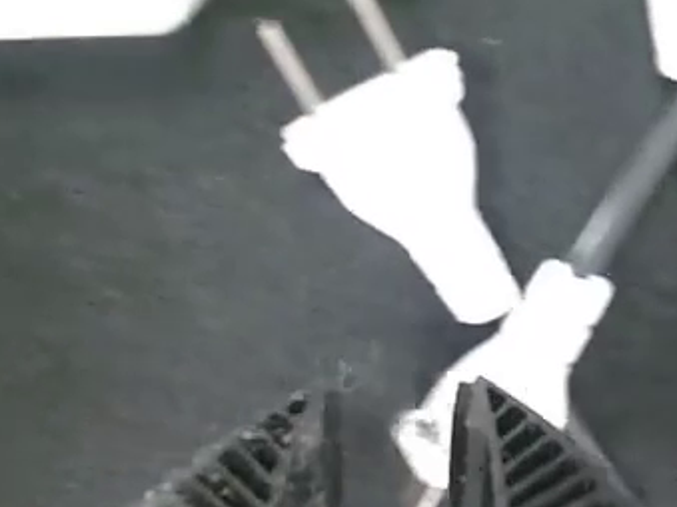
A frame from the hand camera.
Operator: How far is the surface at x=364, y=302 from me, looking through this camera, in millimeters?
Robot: roughly 146 mm
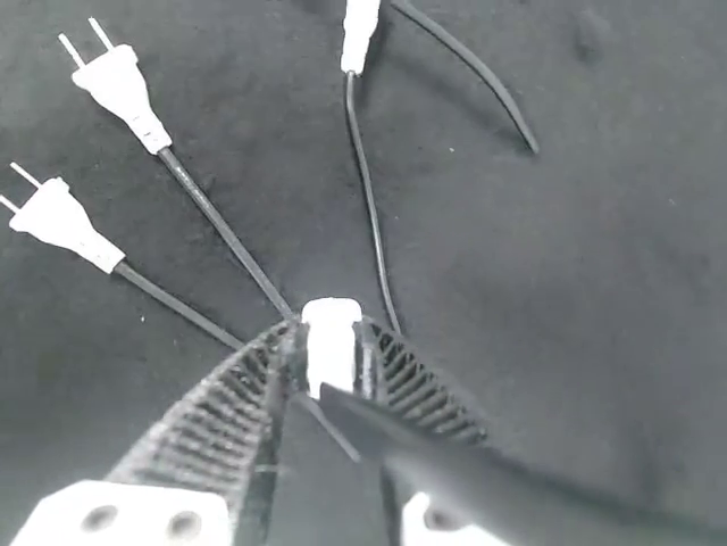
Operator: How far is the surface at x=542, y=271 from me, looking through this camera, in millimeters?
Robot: roughly 229 mm
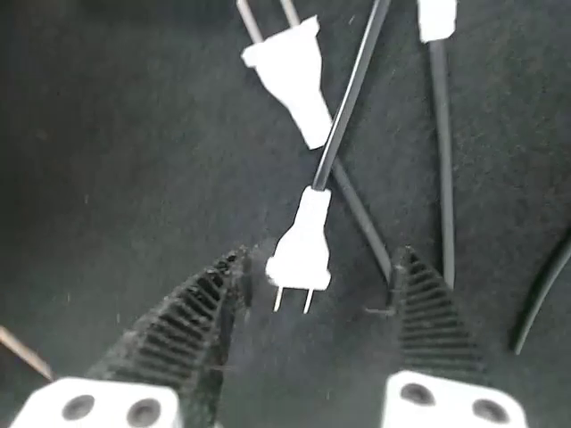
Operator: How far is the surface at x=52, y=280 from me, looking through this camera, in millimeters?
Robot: roughly 166 mm
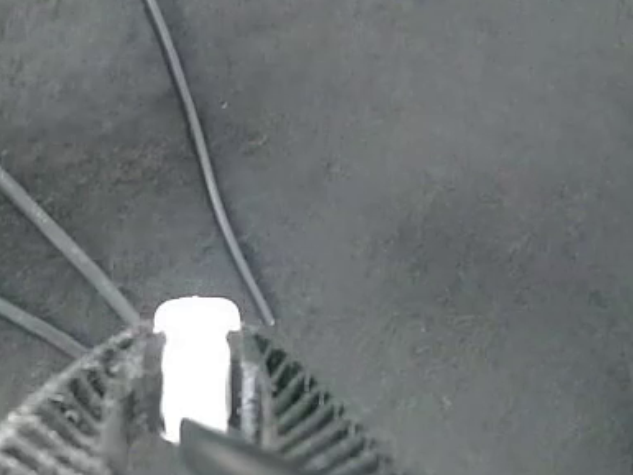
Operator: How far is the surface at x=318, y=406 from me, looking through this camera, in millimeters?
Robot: roughly 110 mm
